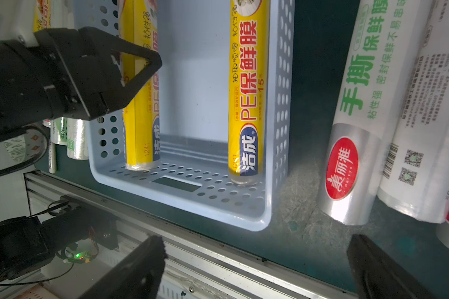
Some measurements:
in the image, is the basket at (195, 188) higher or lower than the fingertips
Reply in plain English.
In the image, the basket at (195, 188) appears higher than the fingertips.

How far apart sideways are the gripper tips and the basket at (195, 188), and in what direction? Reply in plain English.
The lateral shift required before the jaws line up with the basket at (195, 188) is 2.5 inches left.

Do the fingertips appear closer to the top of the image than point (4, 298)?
Yes.

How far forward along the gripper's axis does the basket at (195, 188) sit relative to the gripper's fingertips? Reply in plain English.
Looking down the gripper's axis, the fingertips are behind the basket at (195, 188) by 4.4 inches.

